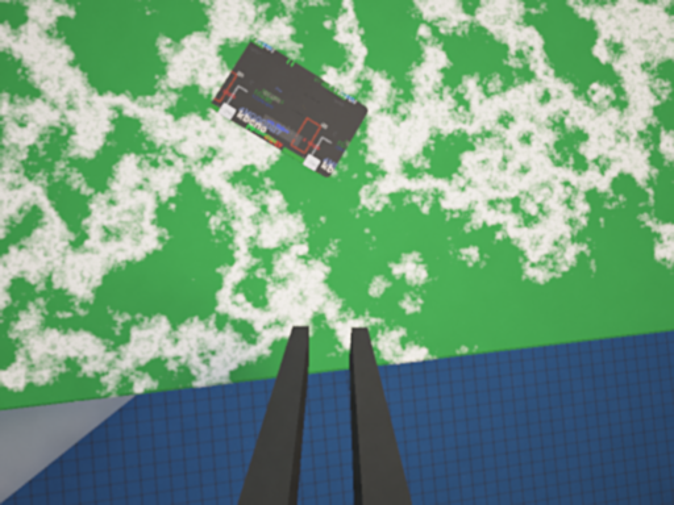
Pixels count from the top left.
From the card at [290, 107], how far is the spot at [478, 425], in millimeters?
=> around 1172 millimetres
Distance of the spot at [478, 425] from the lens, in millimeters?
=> around 1087 millimetres
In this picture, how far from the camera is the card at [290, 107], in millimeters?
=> around 220 millimetres
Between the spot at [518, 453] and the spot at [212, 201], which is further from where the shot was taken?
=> the spot at [518, 453]
